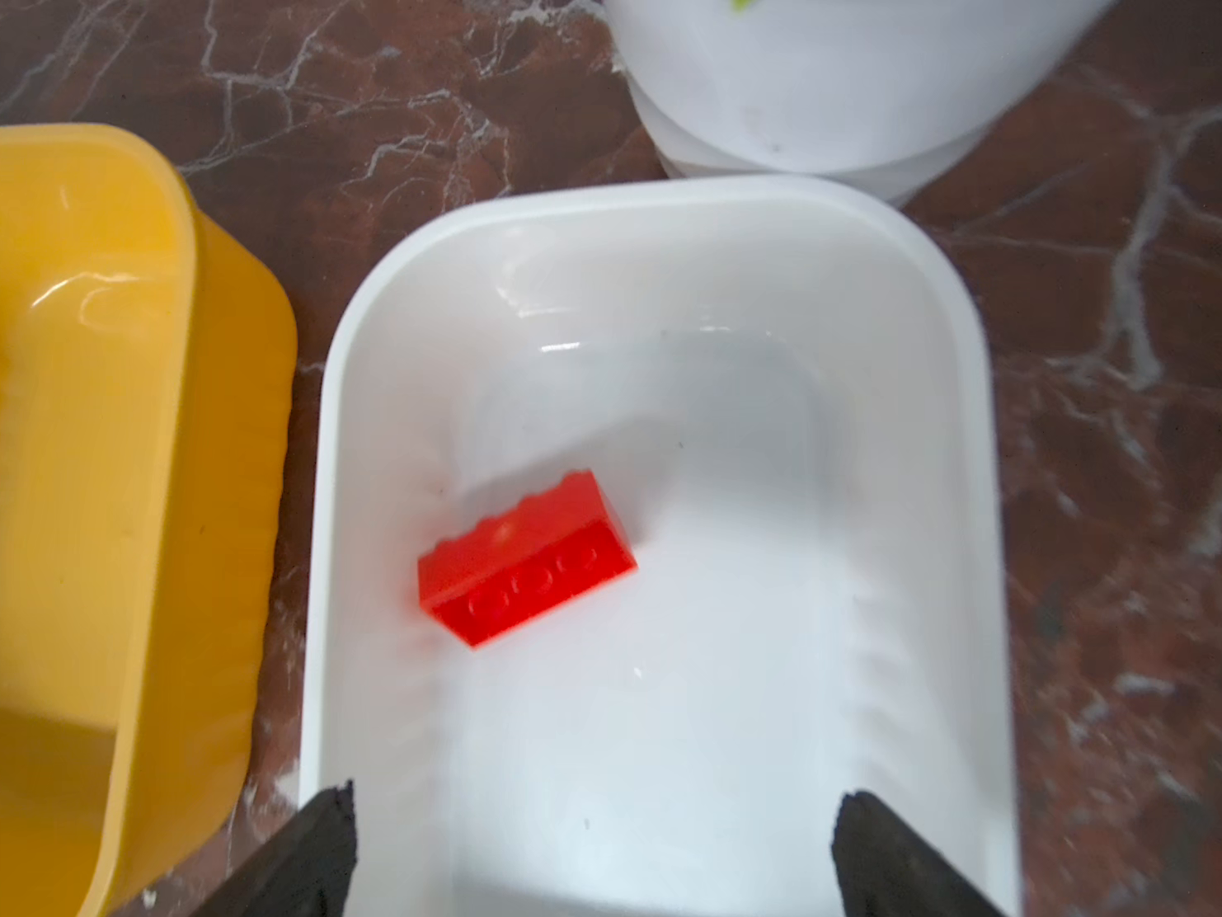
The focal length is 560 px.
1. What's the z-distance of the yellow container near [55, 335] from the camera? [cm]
24.5 cm.
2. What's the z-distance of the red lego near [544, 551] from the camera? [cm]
16.3 cm.
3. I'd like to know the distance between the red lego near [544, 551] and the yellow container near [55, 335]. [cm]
25.0 cm.
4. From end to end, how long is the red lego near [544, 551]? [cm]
6.3 cm.
